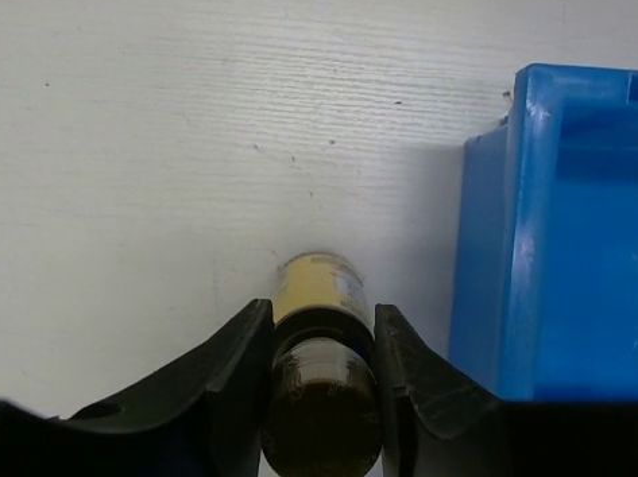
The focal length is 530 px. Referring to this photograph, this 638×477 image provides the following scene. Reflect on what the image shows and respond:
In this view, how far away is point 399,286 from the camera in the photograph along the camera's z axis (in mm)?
266

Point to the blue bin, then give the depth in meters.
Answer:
(596, 237), 0.260 meters

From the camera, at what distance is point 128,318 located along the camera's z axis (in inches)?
10.65

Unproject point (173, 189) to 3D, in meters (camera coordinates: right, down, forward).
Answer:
(-0.071, -0.024, 0.263)

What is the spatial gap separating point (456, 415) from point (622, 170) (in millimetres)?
234

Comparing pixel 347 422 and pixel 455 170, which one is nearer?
pixel 347 422

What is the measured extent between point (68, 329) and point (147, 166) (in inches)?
3.66

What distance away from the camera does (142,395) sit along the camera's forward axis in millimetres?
82

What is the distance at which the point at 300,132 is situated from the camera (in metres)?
0.259

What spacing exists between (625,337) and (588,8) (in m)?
0.166

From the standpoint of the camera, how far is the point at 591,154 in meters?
0.254

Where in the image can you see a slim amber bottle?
[320, 289]

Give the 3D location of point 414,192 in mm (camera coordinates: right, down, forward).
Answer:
(48, -23, 261)

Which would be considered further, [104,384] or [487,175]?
[104,384]

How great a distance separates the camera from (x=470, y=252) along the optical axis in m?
0.232

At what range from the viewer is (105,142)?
0.261 metres

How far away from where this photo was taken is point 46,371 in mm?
274

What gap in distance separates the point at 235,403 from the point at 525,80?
0.120m

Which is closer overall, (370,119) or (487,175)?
(487,175)
